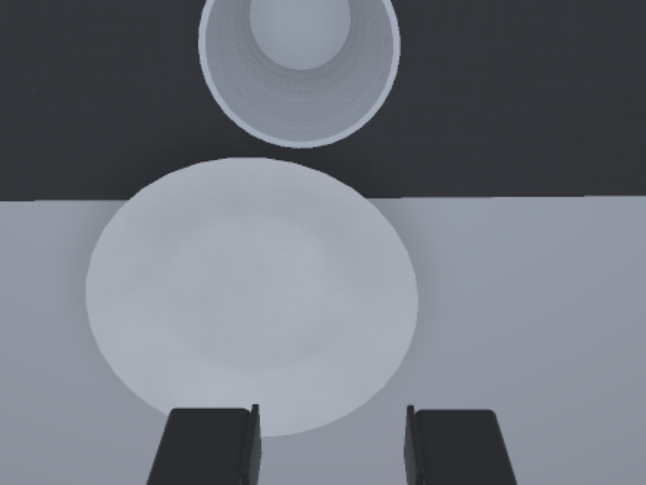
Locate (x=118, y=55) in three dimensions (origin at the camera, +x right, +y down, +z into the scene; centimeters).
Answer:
(-11.7, -10.6, 39.1)

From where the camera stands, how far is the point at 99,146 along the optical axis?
41.5 cm

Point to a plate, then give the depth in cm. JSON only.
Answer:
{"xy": [253, 293], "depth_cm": 46.0}

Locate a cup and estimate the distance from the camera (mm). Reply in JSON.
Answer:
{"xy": [298, 43], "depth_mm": 387}

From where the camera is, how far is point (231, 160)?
0.396 metres

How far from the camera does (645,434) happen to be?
537mm

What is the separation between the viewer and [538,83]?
0.404 metres

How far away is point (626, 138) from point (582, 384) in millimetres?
197

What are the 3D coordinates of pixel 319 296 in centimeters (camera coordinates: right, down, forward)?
(-0.2, 3.7, 46.3)

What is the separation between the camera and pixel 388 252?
431 mm

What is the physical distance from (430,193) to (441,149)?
30mm

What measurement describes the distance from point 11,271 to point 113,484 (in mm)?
204

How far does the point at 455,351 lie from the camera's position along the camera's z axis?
0.494 meters

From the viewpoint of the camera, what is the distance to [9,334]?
1.560 ft

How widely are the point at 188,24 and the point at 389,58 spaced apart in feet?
0.447

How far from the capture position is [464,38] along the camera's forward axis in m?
0.392
